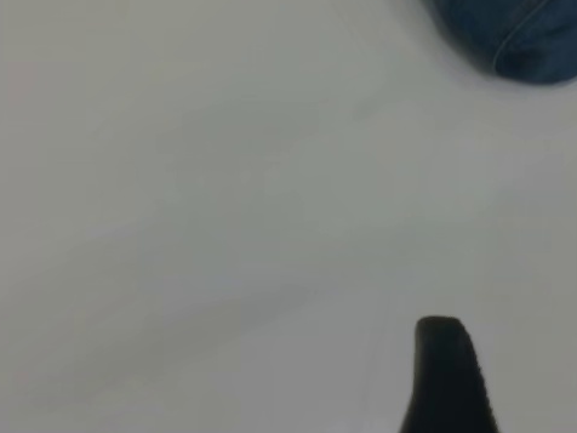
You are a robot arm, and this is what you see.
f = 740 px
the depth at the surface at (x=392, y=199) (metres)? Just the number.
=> 0.473
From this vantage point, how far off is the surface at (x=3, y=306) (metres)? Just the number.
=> 0.450
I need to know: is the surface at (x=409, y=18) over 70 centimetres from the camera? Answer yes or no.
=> No
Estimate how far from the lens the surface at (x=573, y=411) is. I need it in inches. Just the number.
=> 16.4
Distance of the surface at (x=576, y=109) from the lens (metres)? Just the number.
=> 0.499
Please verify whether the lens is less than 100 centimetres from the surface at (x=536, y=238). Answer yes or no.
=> Yes
